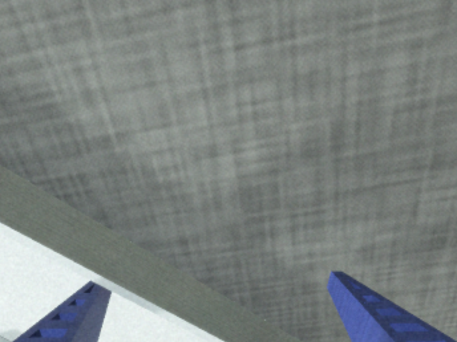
The tray located at (x=6, y=286) is how far from the camera?
Answer: approximately 113 mm
Pixel (x=113, y=37) is how far from the camera?
Answer: approximately 87 mm
Pixel (x=249, y=258) is how far from the camera?
Answer: approximately 122 mm
Pixel (x=347, y=98) is how far from the camera?
Answer: approximately 101 mm
